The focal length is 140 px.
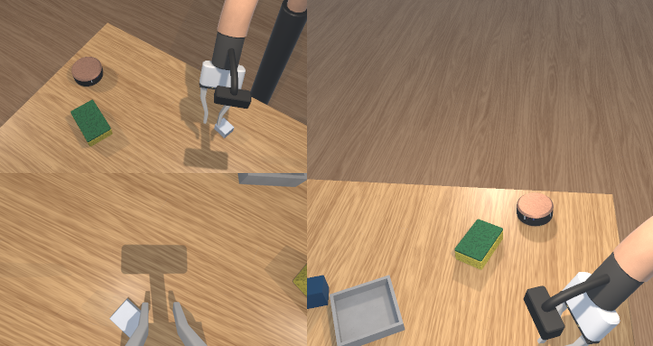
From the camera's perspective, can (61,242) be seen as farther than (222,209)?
No

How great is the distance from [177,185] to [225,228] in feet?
0.374

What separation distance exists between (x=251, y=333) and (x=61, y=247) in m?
0.322

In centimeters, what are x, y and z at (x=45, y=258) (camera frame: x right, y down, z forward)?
(-15.7, -0.2, 20.1)

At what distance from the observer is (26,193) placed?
0.213m

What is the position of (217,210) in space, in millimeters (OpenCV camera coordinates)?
(114, -86, 246)

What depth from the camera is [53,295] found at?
195 millimetres

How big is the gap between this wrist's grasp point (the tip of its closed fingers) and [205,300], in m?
0.109

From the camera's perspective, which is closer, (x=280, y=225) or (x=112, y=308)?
(x=112, y=308)

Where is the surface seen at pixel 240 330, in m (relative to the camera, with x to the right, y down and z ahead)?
(0.135, 0.111, 0.216)

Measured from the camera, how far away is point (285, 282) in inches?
9.40

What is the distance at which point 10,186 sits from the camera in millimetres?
212

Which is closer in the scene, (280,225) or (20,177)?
(20,177)

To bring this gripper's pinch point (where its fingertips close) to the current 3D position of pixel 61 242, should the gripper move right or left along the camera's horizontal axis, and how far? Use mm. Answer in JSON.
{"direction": "left", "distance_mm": 144}

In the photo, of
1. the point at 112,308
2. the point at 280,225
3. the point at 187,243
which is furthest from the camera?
the point at 280,225

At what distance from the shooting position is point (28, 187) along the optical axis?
21.5cm

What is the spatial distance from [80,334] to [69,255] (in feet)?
0.373

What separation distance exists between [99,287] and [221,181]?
282 millimetres

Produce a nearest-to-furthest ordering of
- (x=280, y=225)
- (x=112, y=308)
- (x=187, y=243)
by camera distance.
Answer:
(x=112, y=308)
(x=187, y=243)
(x=280, y=225)

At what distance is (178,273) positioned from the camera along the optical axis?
220mm

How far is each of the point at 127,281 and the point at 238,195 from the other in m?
0.252

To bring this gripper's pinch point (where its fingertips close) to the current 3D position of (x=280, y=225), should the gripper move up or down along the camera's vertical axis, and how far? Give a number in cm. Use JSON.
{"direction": "up", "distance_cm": 11.1}

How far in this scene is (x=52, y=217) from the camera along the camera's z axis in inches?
8.34

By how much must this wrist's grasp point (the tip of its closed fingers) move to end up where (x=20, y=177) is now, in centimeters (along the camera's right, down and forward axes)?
(-21.5, -17.6, 7.6)

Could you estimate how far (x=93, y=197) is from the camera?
0.736 feet

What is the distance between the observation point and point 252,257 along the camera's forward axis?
239mm
